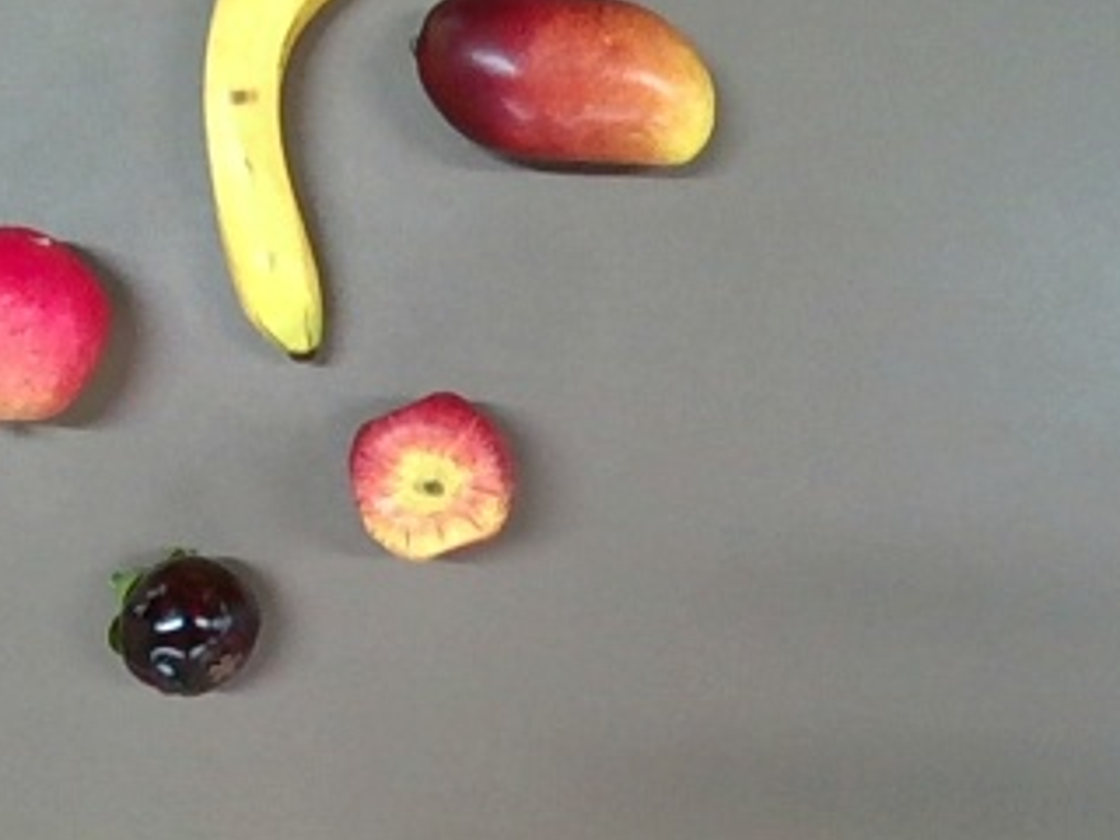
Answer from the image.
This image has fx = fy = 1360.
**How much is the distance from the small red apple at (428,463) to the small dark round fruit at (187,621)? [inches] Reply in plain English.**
Straight-line distance, the small red apple at (428,463) to the small dark round fruit at (187,621): 4.9 inches.

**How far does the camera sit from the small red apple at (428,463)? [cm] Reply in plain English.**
Looking through the camera, the small red apple at (428,463) is about 54.4 centimeters away.

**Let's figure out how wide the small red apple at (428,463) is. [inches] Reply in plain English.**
A grasp on the small red apple at (428,463) requires a jaw opening of about 2.5 inches.

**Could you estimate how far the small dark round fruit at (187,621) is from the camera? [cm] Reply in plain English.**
The small dark round fruit at (187,621) is at a depth of 57.3 centimeters.

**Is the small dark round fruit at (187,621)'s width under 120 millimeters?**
Yes

